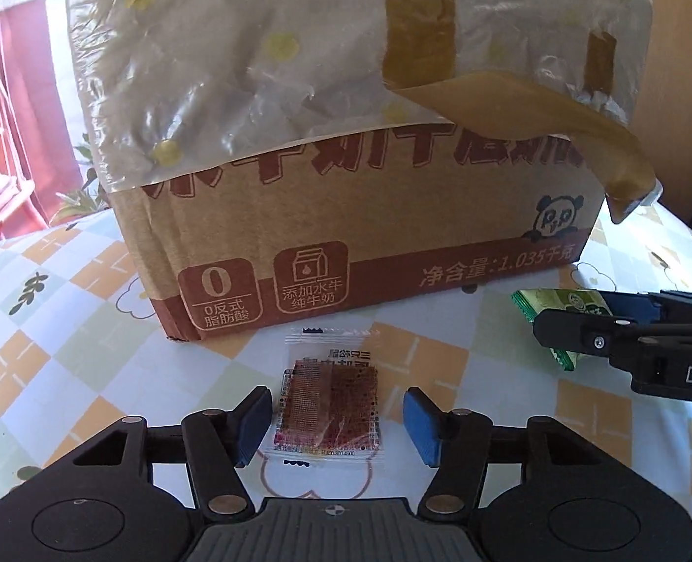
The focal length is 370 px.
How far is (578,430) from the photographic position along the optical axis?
15.0cm

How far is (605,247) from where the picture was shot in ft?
0.893

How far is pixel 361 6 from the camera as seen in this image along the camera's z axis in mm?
99

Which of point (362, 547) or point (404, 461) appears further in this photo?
point (404, 461)

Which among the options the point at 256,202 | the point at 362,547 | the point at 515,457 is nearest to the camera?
the point at 362,547

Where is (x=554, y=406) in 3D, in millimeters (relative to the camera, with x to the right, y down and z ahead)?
(109, 63, 162)

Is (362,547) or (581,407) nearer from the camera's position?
(362,547)

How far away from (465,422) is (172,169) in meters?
0.126

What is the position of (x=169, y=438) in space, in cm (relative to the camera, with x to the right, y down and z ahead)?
(-4.9, 4.3, 8.6)

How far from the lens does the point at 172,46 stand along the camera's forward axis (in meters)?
0.091

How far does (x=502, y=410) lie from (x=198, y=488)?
0.486 feet

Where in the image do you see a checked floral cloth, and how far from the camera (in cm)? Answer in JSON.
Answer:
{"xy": [47, 329], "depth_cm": 18.6}

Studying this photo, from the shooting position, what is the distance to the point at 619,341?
4.77 inches

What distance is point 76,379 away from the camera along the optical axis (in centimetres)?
16.2

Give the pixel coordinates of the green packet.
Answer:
[556, 305]

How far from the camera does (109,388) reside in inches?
6.33

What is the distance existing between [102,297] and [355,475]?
19.6 centimetres

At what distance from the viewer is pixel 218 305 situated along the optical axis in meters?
0.170

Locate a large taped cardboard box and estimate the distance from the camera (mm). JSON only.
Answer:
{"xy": [356, 183], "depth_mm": 150}

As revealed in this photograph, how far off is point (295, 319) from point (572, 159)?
7.15 inches
